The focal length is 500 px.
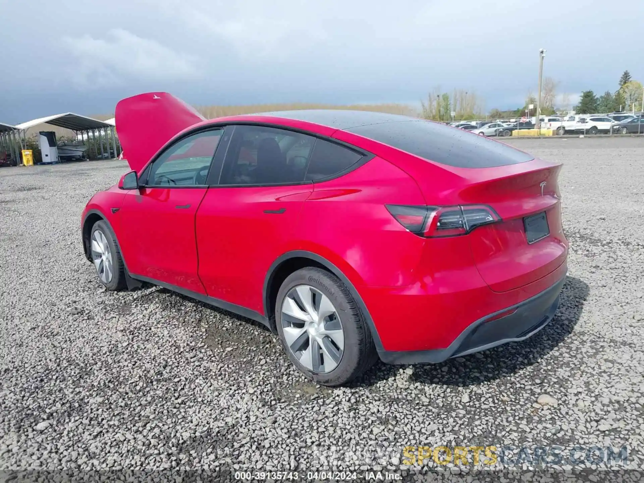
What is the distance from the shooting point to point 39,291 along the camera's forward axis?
506 centimetres

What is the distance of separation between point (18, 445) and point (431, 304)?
225cm

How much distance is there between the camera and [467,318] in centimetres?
252

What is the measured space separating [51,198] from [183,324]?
11.4 m

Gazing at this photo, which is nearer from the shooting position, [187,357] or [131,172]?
[187,357]

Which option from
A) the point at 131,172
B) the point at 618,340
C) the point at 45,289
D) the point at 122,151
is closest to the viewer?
the point at 618,340

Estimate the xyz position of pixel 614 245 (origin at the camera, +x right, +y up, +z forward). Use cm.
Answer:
(337, -4, 571)

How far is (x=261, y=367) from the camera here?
329 cm

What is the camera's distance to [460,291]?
2.47 meters

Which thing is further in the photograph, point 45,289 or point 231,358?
point 45,289

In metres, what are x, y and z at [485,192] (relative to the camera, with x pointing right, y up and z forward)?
(0.84, 0.26, 2.57)

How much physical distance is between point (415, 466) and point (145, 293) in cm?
337

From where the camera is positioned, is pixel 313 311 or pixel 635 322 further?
pixel 635 322

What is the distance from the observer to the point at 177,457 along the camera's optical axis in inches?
96.5

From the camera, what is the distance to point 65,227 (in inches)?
344

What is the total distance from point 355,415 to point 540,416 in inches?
38.3

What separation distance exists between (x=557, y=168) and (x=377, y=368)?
1715 millimetres

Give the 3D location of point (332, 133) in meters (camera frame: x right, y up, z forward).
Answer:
(0.07, 0.65, 2.97)

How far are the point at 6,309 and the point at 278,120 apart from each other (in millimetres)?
3239

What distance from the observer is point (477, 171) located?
106 inches

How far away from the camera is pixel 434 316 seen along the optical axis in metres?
2.50

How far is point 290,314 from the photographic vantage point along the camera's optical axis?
9.96 ft

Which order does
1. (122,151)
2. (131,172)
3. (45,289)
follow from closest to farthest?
(131,172) < (45,289) < (122,151)
